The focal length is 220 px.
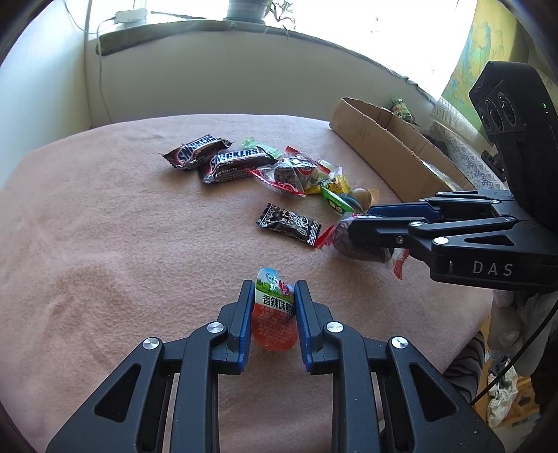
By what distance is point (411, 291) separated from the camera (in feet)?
0.520

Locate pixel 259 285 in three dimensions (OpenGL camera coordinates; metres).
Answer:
(-0.007, -0.027, -0.103)

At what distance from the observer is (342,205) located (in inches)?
7.52

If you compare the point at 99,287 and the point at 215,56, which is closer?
the point at 99,287

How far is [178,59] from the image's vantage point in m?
0.433

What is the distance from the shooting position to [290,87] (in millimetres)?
629

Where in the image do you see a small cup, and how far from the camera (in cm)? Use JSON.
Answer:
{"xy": [276, 307], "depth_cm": 10.1}

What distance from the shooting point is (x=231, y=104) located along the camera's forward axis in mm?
619

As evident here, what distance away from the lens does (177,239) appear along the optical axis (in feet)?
0.488

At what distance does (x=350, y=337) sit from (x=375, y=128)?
27.3 centimetres

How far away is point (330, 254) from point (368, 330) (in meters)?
0.067

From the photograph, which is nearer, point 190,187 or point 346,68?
point 190,187

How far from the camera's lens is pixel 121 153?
0.646 feet

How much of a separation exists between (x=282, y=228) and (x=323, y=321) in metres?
0.096

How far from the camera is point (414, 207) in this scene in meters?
0.132

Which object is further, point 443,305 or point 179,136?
point 179,136

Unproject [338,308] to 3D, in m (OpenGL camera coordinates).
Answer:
(0.045, -0.054, -0.139)

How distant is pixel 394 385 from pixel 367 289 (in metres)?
0.108
